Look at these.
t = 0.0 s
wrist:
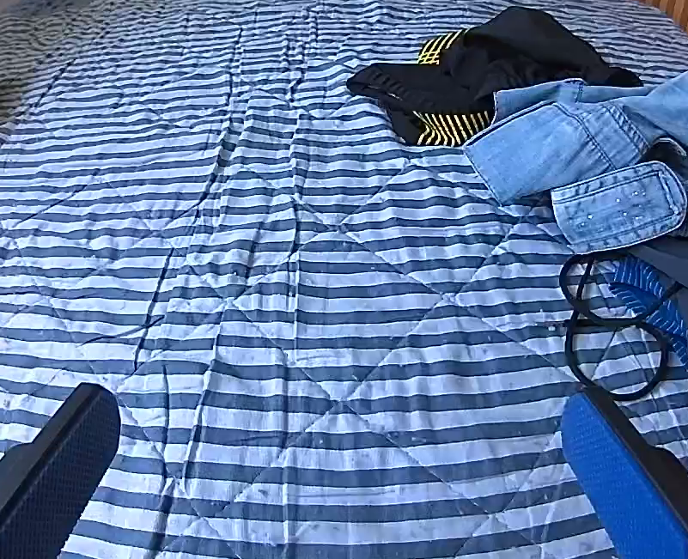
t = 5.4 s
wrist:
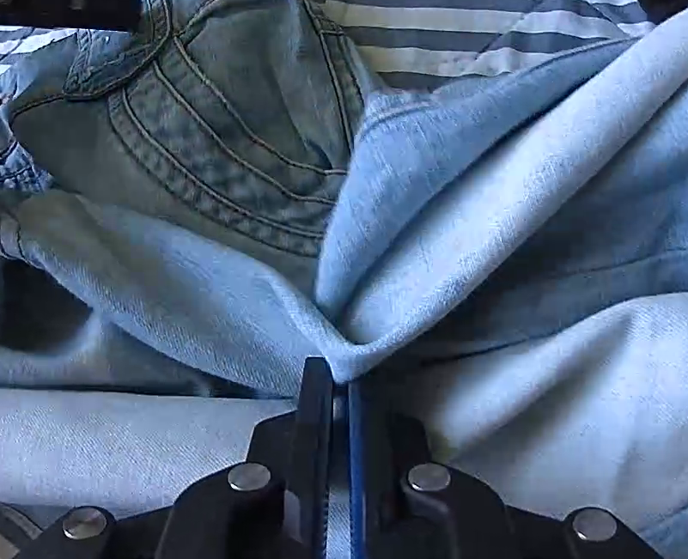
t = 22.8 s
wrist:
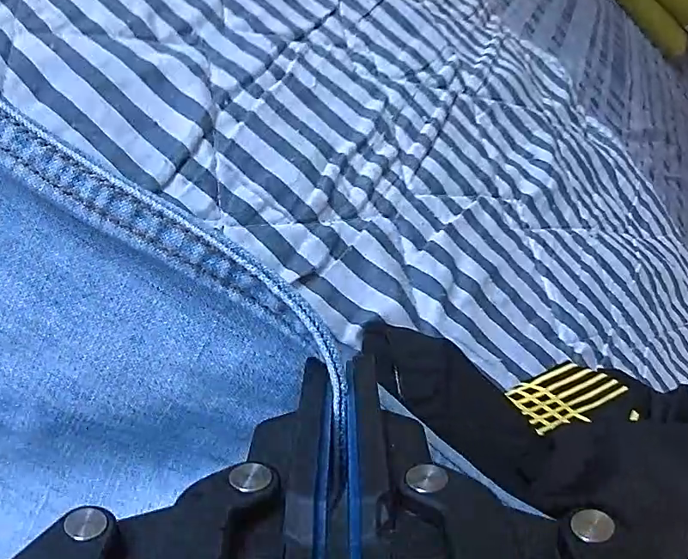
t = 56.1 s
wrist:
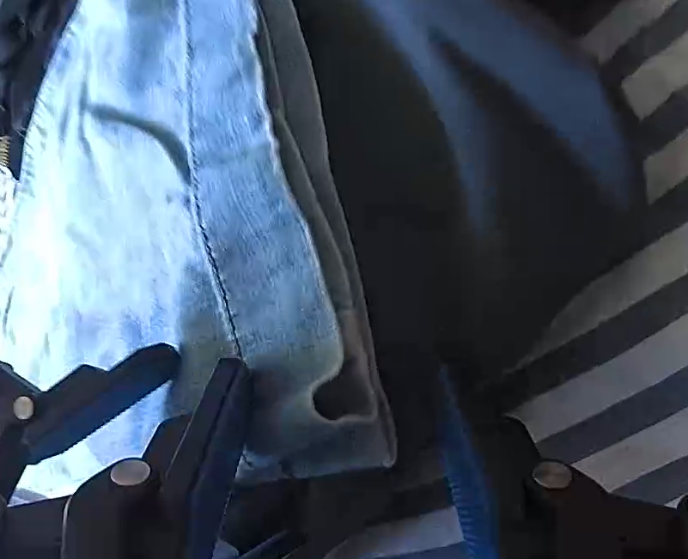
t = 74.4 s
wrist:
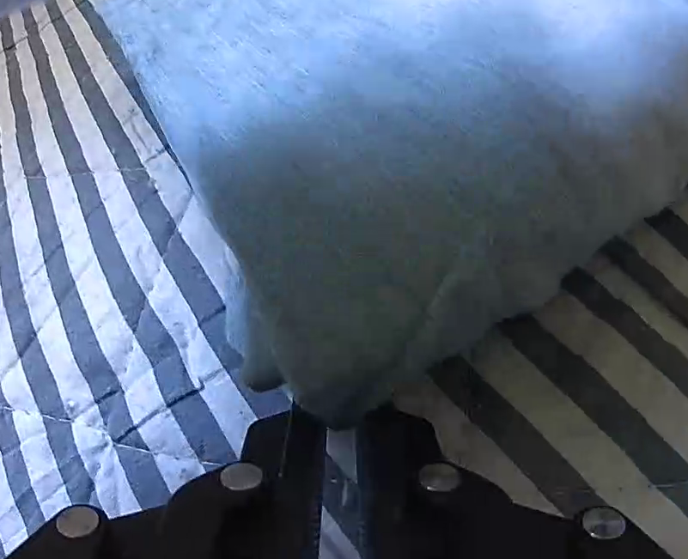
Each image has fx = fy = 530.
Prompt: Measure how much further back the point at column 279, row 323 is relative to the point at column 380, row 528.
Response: Roughly 4.8 centimeters.

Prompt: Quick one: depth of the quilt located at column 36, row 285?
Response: Roughly 18.3 centimeters from the viewpoint.

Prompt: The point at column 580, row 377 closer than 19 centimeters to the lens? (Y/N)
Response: Y

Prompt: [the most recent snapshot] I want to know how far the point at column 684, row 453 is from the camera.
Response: It's 10.9 centimeters away.

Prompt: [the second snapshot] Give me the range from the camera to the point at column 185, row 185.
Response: The point at column 185, row 185 sits about 17.3 centimeters away.

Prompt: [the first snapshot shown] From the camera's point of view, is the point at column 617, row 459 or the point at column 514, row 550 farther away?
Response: The point at column 514, row 550, it's more distant.

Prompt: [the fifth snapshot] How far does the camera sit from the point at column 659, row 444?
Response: Roughly 11.2 centimeters.

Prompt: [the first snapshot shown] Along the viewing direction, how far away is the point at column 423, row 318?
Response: It's 33.4 centimeters away.

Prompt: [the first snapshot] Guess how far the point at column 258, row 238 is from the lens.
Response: Roughly 38.5 centimeters from the viewpoint.

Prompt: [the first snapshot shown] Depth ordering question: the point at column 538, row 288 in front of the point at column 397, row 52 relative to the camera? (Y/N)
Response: Y

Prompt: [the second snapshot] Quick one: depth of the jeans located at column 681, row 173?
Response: About 10.7 centimeters from the camera.

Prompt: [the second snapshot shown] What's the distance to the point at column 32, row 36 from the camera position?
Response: I'd estimate 25.1 centimeters.

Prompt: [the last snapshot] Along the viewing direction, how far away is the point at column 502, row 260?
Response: The point at column 502, row 260 sits about 12.5 centimeters away.

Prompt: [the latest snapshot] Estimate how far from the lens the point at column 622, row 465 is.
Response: Approximately 11.3 centimeters.

